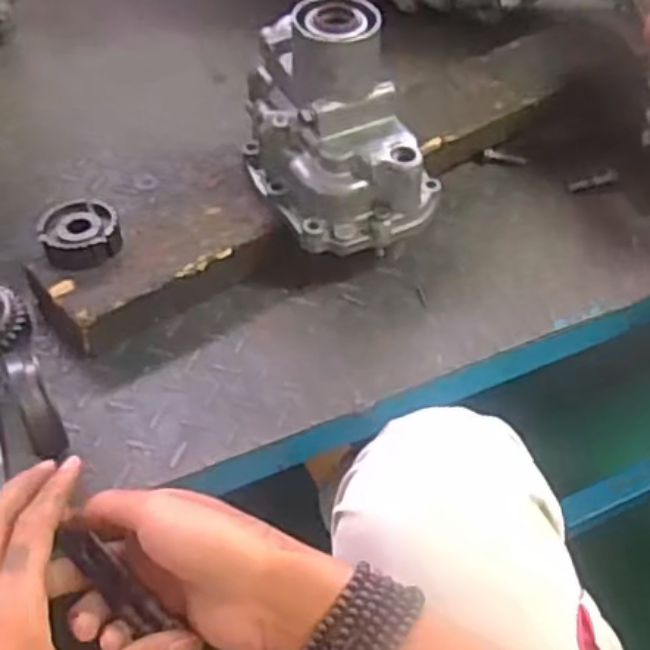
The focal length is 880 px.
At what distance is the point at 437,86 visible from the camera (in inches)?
32.45

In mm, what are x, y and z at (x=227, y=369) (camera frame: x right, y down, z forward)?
(-73, 34, 661)

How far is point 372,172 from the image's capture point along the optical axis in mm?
657

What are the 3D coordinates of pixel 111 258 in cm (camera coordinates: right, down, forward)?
(-16.2, -5.0, 67.6)

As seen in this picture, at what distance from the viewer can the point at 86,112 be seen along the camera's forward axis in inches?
35.39

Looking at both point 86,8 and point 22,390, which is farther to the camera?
point 86,8

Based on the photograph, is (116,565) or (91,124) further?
(91,124)

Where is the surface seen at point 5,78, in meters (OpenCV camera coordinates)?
(-0.322, -0.247, 0.917)

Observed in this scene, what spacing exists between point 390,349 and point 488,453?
0.608 feet

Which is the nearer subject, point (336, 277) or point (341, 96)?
point (341, 96)

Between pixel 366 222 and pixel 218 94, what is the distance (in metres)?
0.327

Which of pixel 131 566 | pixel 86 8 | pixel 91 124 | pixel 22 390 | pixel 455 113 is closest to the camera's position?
pixel 131 566

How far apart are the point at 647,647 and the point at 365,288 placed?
77.8 cm

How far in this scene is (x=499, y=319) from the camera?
0.700 m

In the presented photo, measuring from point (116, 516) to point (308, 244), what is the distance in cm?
30.1

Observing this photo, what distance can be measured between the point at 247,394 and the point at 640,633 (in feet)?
2.704

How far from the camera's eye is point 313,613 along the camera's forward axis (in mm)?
414

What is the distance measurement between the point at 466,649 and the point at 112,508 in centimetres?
19.3

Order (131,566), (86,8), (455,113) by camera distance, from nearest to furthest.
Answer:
(131,566), (455,113), (86,8)

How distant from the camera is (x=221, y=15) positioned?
1.029 metres

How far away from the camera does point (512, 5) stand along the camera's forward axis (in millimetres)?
921

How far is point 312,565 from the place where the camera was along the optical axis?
1.391 ft

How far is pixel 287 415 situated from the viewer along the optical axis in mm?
633
